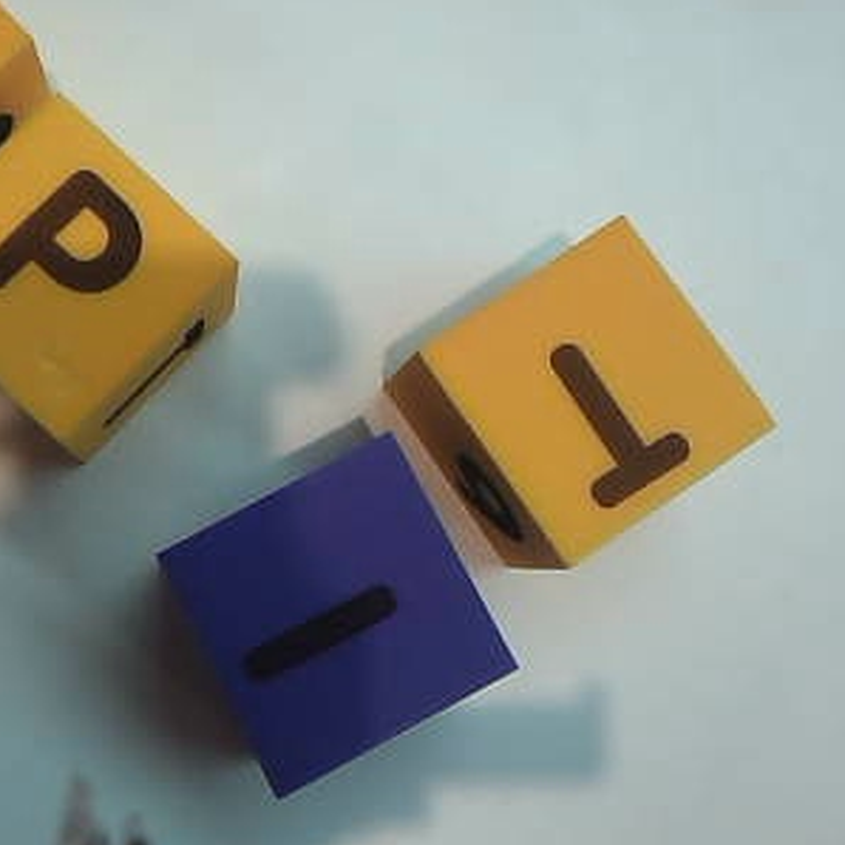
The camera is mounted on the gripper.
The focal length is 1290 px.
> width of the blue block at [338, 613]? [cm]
5.0 cm
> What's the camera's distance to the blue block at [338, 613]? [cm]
24.1 cm
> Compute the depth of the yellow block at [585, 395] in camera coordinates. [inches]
9.8 in
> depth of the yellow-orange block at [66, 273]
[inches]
9.9 in
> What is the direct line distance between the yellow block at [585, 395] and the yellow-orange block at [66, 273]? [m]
0.103 m
